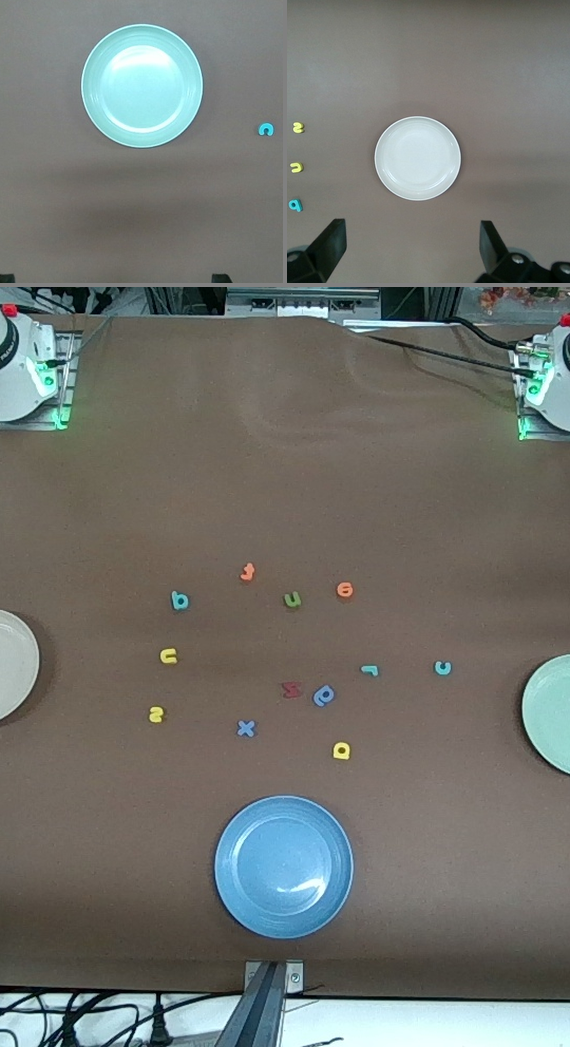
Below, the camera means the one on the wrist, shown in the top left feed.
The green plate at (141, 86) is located 0.43 m from the end effector's fingertips.
